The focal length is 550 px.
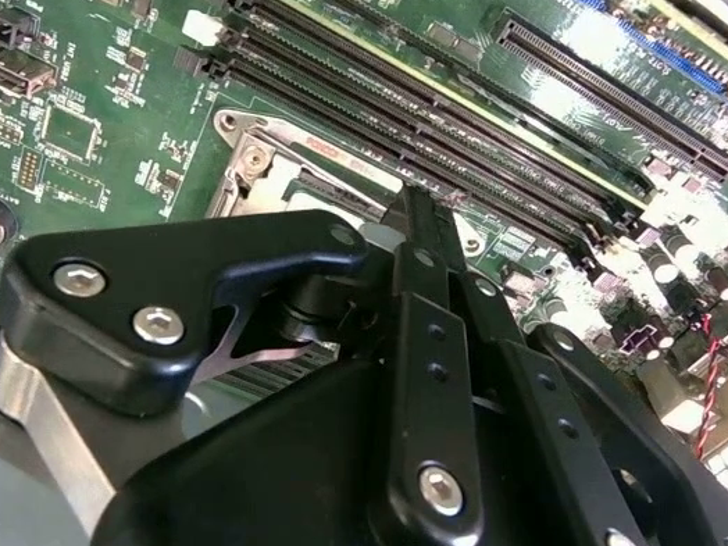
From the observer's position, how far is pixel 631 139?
17.4cm

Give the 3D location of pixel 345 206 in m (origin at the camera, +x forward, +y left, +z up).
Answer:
(0.187, 0.006, 0.023)

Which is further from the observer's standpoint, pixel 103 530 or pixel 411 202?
pixel 411 202

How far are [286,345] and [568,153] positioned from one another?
4.61 inches

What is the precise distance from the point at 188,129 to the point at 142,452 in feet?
0.44

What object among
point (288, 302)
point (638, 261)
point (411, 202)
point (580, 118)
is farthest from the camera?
point (638, 261)

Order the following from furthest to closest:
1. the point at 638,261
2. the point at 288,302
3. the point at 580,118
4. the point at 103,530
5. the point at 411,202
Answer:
the point at 638,261 → the point at 580,118 → the point at 411,202 → the point at 288,302 → the point at 103,530

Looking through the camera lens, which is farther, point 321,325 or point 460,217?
point 460,217

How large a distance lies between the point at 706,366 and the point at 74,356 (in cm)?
22.1

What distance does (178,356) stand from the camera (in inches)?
2.76

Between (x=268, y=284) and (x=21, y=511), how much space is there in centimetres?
14.5

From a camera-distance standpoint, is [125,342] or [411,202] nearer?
[125,342]

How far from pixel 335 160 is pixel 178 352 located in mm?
121

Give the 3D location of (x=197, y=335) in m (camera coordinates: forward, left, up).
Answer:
(0.074, 0.022, -0.008)

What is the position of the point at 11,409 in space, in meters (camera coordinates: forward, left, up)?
(0.077, 0.048, -0.019)

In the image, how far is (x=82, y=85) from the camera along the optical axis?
6.78 inches

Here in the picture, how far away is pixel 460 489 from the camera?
0.213 feet

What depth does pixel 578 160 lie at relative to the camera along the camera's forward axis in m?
0.17

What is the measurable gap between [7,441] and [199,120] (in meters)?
0.12

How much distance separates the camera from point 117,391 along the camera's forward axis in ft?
0.23

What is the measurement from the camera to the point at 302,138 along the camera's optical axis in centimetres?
17.7

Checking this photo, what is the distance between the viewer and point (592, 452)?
0.08m

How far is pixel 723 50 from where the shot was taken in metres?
0.09
